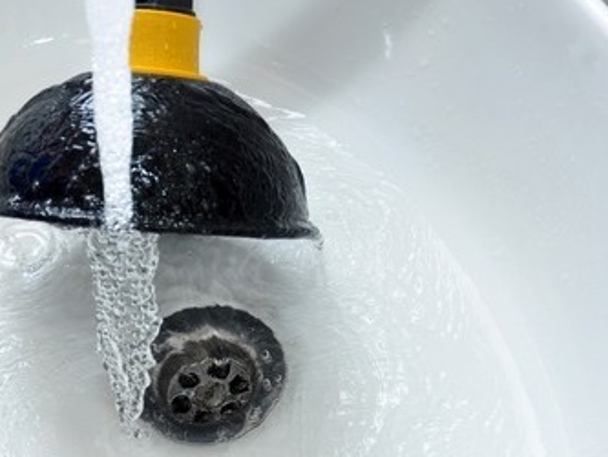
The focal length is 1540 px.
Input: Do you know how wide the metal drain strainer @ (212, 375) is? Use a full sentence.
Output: The metal drain strainer @ (212, 375) measures 2.7 inches across.
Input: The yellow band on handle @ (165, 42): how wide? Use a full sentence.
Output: The estimated width of the yellow band on handle @ (165, 42) is 1.2 inches.
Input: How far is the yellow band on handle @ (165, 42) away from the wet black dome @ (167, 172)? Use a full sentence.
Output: Measured in 3D, the distance from the yellow band on handle @ (165, 42) to the wet black dome @ (167, 172) is 2.7 inches.
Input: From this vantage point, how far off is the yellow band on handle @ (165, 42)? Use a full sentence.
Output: The yellow band on handle @ (165, 42) appears at a camera distance of 25.7 inches.
